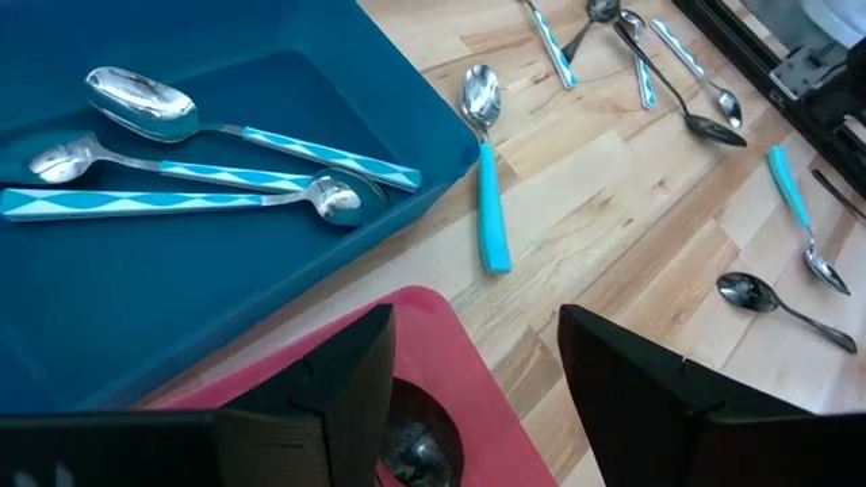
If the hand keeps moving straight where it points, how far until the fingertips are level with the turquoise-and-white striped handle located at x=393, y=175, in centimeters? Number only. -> 20.7
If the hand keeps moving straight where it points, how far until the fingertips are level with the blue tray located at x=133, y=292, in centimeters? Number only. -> 11.1
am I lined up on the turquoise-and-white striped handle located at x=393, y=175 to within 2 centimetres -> no
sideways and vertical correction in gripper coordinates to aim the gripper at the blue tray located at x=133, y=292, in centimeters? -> left by 17.2 / down by 4.6
